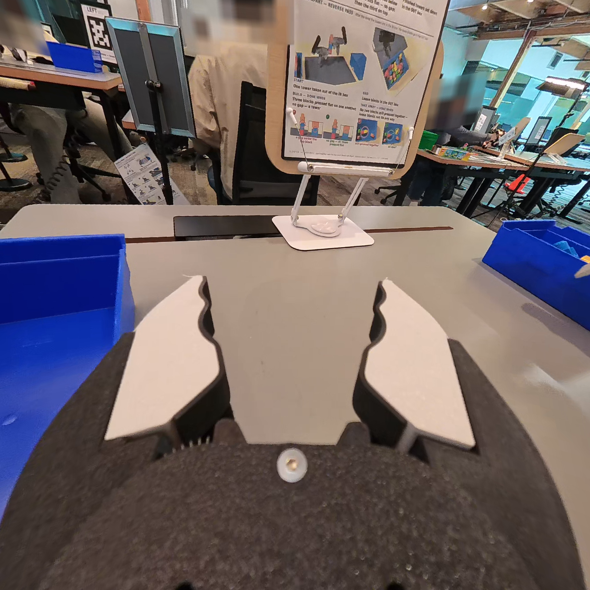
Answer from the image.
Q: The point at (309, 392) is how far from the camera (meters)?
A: Depth: 0.286 m.
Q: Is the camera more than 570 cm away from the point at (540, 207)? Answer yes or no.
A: no
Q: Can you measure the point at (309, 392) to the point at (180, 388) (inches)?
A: That's roughly 9.5 in.
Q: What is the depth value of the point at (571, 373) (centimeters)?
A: Depth: 37.2 cm.
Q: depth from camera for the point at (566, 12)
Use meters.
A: Roughly 4.975 m.
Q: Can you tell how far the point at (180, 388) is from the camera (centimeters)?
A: Depth: 6.7 cm.
